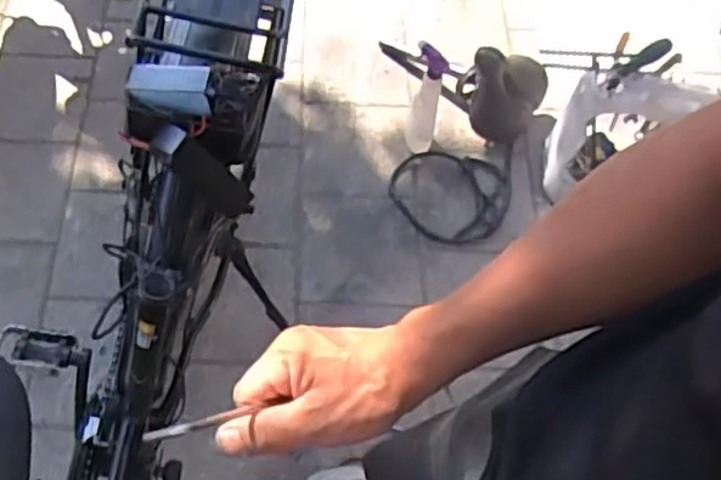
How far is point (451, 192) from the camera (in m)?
1.468
